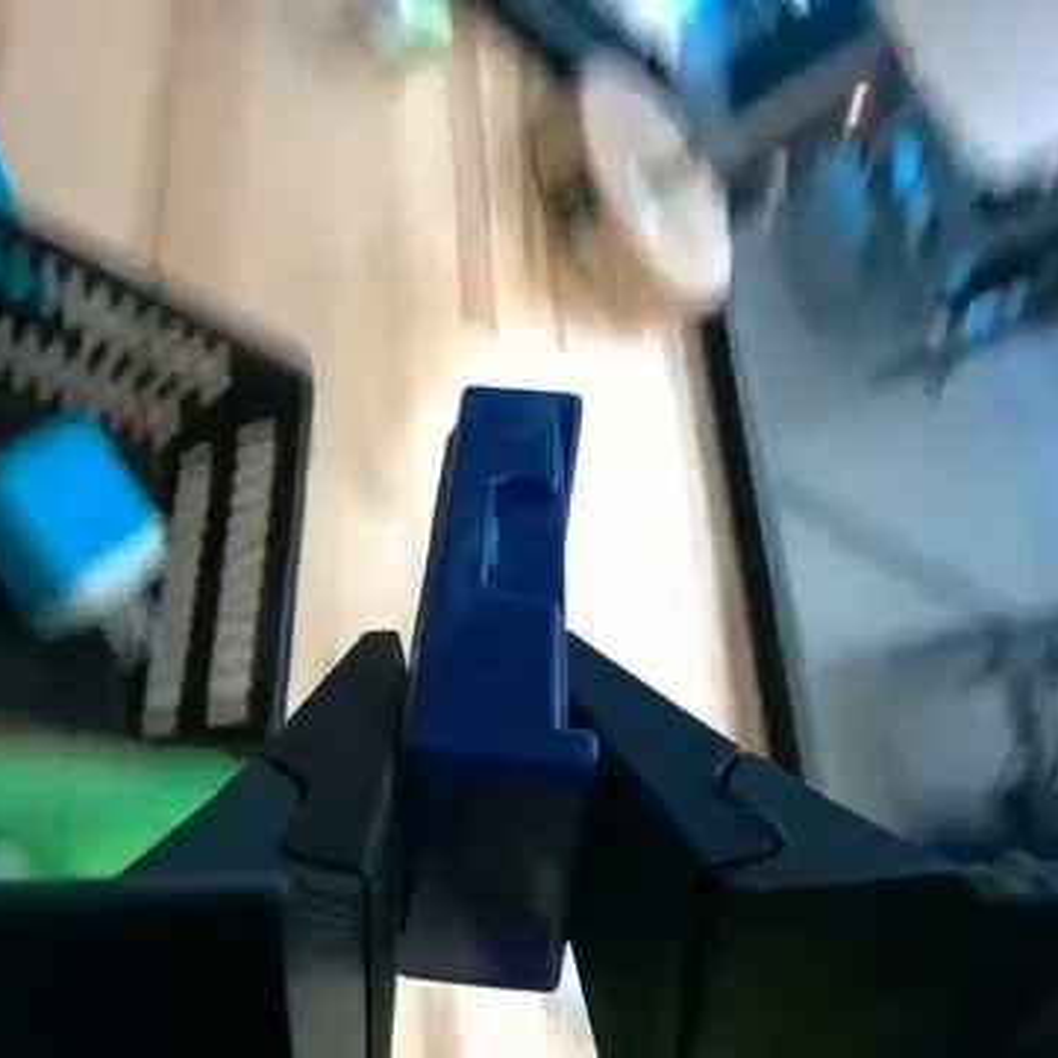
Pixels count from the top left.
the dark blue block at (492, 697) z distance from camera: 8.2 centimetres.
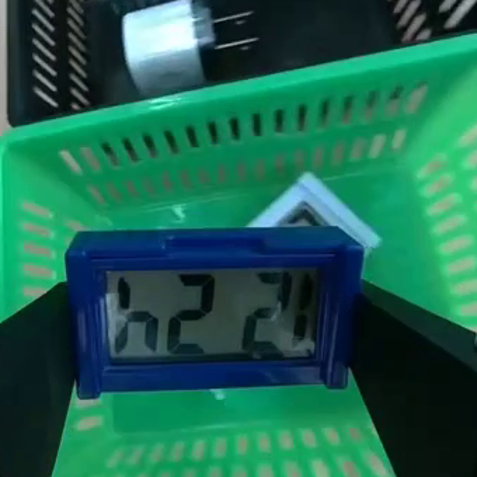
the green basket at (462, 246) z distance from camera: 14.5 centimetres.
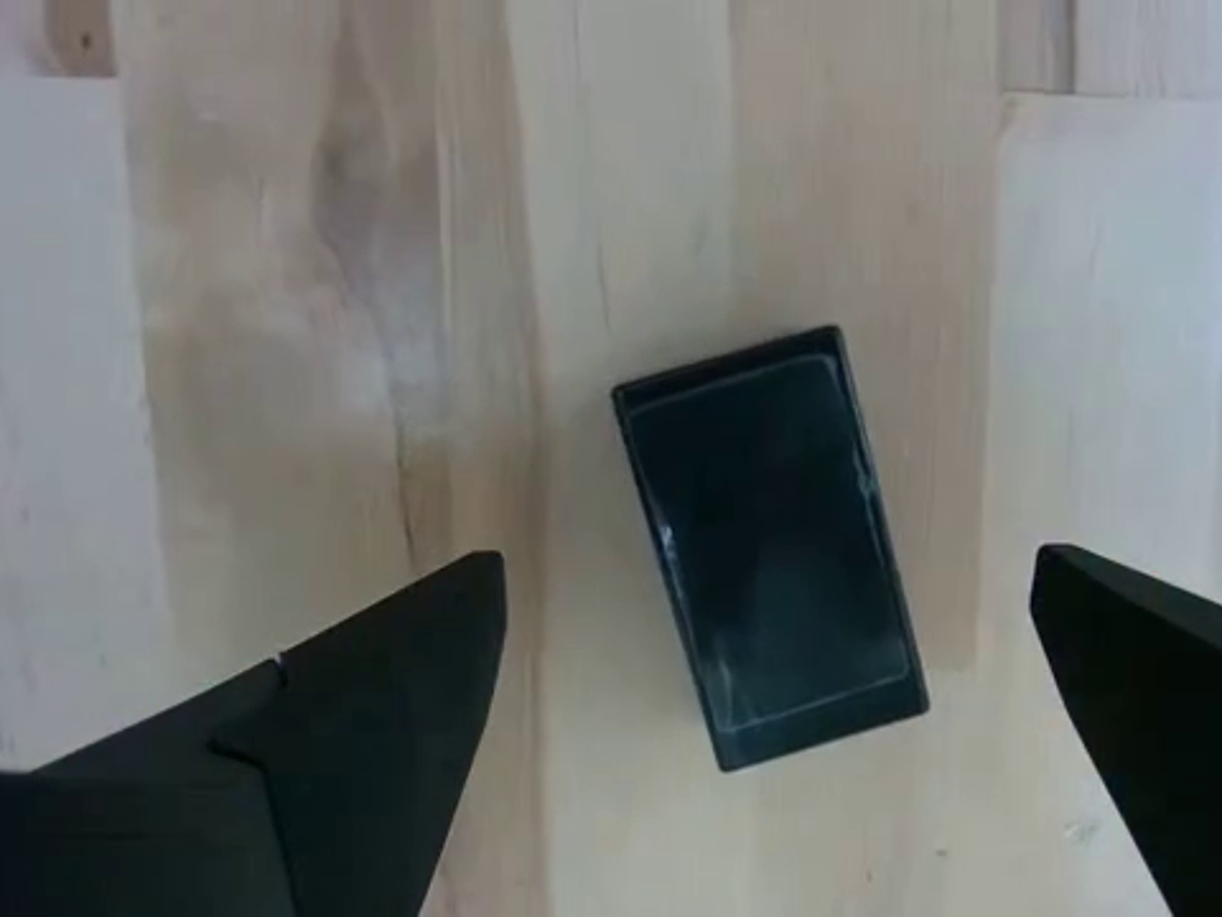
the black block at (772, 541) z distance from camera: 12.0 centimetres.
